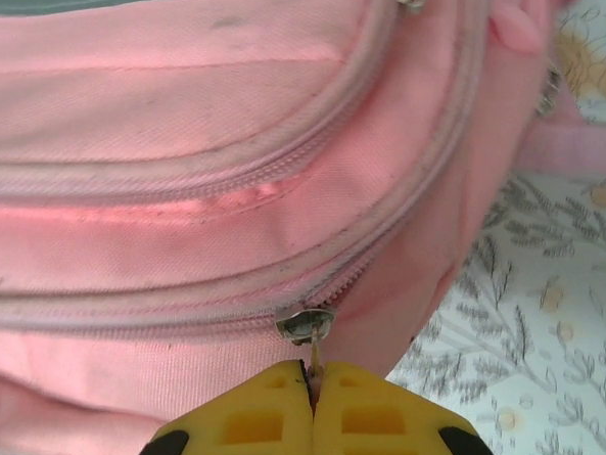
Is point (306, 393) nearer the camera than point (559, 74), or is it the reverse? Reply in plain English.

The nearer one is point (306, 393).

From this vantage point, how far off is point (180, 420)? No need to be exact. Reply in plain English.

About 7 cm from the camera.

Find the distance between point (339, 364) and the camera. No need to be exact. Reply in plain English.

Somewhere near 9 cm.

